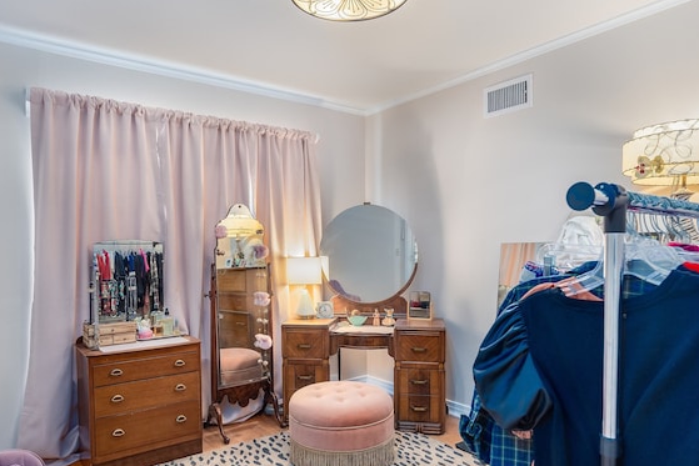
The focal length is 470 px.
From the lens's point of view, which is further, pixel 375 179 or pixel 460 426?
pixel 375 179

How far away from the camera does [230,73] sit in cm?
351

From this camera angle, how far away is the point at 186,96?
348 cm

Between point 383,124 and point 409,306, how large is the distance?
1730mm

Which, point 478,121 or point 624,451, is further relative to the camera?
point 478,121

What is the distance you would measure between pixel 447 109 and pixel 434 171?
1.63 feet

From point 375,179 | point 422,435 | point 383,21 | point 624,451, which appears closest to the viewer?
point 624,451

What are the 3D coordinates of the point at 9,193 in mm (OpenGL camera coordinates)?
(-2031, 239, -2778)

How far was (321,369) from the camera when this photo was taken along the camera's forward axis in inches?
135

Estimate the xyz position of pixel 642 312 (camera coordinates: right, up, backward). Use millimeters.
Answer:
(560, -154, -919)

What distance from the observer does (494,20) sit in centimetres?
273

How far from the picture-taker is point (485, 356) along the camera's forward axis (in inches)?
42.0

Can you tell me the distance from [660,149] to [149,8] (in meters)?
2.54

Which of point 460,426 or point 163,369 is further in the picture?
point 163,369

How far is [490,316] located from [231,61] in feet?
8.42

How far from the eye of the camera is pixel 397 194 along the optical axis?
166 inches

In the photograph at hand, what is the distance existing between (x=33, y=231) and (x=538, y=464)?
3023 mm

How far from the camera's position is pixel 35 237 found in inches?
109

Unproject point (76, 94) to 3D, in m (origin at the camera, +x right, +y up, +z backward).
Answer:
(-1.72, 0.88, -2.97)

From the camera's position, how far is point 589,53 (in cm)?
289

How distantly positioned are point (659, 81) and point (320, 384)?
8.56 ft

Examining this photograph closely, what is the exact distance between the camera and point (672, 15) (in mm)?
2536

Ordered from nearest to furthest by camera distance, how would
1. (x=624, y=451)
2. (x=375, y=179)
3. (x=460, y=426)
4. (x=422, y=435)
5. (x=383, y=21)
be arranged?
(x=624, y=451) < (x=460, y=426) < (x=383, y=21) < (x=422, y=435) < (x=375, y=179)
